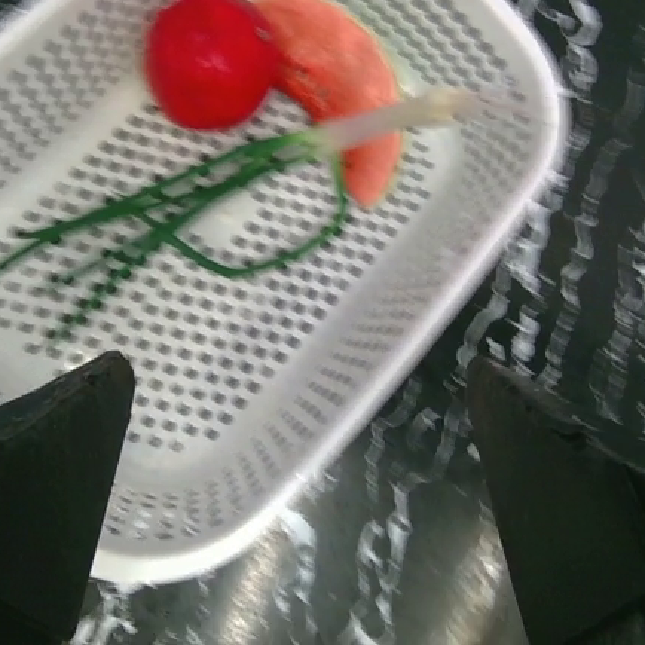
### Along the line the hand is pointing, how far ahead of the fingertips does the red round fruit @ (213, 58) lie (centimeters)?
19.7 cm

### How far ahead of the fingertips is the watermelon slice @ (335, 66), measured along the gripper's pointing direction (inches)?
9.8 in

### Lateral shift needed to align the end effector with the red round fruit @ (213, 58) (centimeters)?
left: 4.8 cm

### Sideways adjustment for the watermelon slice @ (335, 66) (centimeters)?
right: 1.6 cm

